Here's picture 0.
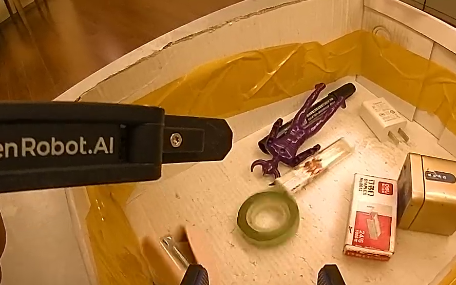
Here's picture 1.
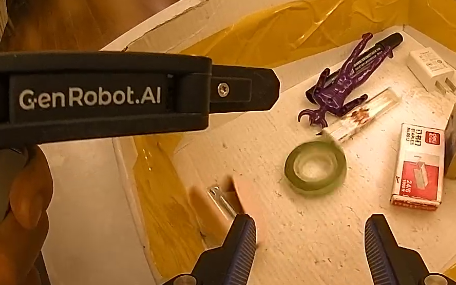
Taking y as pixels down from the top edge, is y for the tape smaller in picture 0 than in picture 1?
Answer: no
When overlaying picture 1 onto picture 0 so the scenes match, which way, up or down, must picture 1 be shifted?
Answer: down
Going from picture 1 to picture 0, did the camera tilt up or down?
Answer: up
